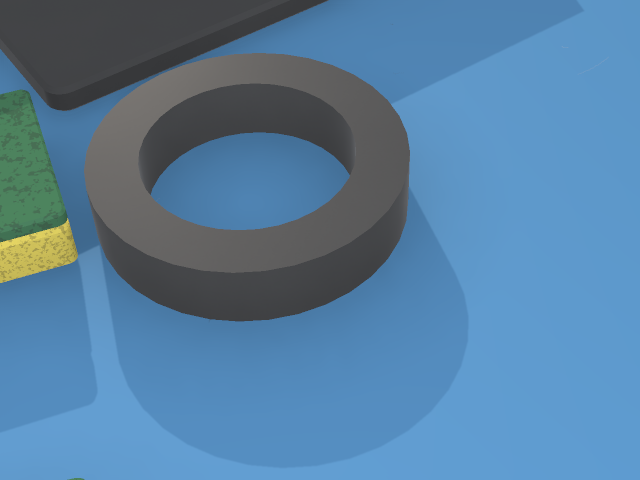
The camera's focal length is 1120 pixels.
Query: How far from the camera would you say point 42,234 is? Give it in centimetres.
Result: 37.5 cm
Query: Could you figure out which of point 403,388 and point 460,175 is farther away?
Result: point 460,175
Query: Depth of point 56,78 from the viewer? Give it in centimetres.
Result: 44.3 cm
